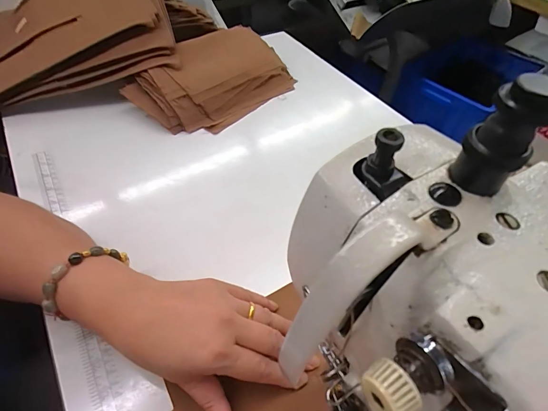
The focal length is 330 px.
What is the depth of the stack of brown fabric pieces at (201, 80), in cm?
54.0
